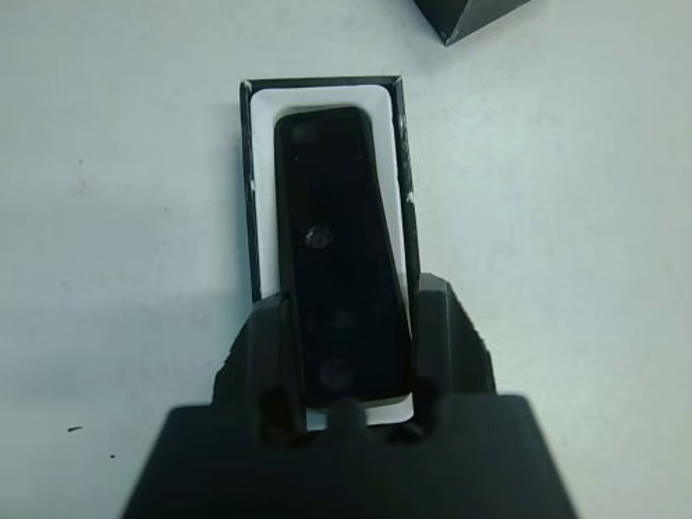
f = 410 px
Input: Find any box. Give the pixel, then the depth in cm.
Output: (263, 176), 12 cm
